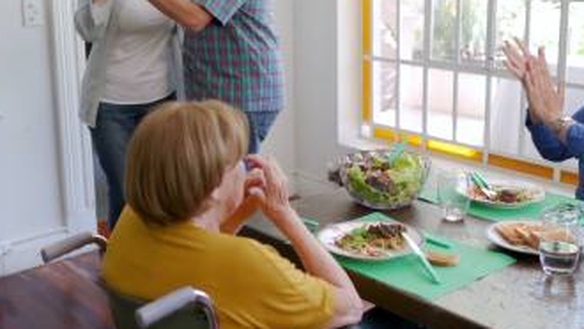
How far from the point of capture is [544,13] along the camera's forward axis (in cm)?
316

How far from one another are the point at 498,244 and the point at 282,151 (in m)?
2.67

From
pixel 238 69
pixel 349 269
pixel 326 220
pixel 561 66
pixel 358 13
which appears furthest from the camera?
pixel 358 13

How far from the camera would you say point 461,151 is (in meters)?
3.64

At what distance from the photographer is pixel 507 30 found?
131 inches

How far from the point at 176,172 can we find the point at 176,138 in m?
0.06

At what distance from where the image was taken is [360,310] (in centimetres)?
144

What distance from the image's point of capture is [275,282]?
4.30ft

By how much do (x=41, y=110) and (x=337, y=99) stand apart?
1.43 metres

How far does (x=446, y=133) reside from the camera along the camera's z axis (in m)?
3.70

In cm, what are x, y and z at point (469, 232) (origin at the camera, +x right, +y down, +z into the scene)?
(39, 15, 175)

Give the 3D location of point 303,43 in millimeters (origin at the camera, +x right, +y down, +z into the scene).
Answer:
(60, -629, 4067)

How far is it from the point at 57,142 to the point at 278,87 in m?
1.22

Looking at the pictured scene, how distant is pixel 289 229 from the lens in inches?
57.8

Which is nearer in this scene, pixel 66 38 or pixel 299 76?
pixel 66 38

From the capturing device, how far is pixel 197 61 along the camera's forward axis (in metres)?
2.60

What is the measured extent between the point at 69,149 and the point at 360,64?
58.9 inches

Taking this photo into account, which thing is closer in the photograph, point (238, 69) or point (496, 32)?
point (238, 69)

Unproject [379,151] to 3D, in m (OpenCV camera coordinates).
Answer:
(0.23, -0.04, 2.07)

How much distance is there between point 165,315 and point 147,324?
1.5 inches

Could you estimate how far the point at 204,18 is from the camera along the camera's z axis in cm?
245

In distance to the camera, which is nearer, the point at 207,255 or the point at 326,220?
the point at 207,255

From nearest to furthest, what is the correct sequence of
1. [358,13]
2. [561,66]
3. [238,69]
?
[238,69] → [561,66] → [358,13]
